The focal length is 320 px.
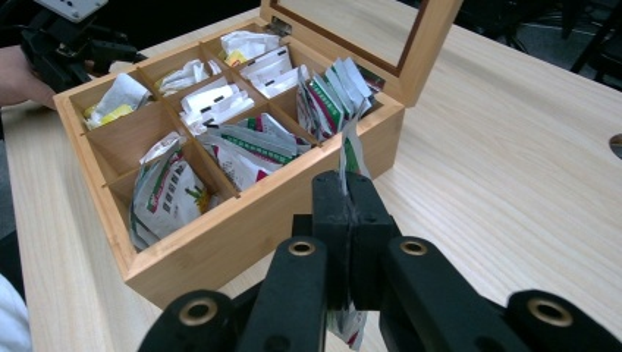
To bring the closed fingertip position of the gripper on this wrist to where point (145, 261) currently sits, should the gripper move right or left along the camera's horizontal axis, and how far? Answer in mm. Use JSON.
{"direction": "left", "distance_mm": 104}

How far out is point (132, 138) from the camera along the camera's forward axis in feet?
0.944

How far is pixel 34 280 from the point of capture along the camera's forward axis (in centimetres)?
25.9

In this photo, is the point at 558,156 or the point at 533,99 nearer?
the point at 558,156

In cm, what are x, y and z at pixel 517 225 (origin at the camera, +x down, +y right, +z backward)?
(4.2, 17.4, -26.7)

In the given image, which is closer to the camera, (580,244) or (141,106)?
(580,244)

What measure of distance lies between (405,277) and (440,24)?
0.215 meters

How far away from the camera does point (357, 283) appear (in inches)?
3.18

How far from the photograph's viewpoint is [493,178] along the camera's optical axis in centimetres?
29.9

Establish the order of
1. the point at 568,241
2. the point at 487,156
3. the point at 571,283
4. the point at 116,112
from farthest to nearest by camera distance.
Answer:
1. the point at 487,156
2. the point at 116,112
3. the point at 568,241
4. the point at 571,283

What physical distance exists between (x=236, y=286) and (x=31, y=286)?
0.553 feet

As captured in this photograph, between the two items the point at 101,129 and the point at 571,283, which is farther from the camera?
the point at 101,129

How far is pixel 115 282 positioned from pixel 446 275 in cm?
27.5

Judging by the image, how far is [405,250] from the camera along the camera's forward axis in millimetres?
71

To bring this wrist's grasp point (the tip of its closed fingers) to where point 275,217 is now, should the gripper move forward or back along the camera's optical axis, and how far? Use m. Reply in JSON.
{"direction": "forward", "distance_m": 0.123}

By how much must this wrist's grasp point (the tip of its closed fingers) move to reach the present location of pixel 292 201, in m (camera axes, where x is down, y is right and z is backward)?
(0.013, -0.022, -0.125)

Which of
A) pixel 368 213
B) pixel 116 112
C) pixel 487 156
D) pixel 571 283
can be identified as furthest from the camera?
pixel 487 156

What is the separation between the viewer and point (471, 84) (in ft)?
1.286

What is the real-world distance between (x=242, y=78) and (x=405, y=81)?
146 millimetres

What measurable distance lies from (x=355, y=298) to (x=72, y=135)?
0.921 feet

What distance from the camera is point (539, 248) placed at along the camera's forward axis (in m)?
0.253

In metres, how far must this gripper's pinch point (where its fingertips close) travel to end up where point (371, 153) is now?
0.164

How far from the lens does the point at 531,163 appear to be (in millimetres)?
307

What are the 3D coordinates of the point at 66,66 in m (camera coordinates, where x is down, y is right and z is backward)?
(-0.116, -0.259, -0.336)

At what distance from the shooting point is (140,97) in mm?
296

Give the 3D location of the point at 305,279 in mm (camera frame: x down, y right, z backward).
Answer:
(20, -1, -61)

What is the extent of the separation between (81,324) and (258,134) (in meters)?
0.194
